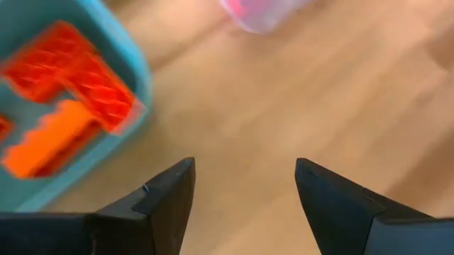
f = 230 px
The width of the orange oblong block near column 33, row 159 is 3.6cm.
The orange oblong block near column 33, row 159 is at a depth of 16.6cm.
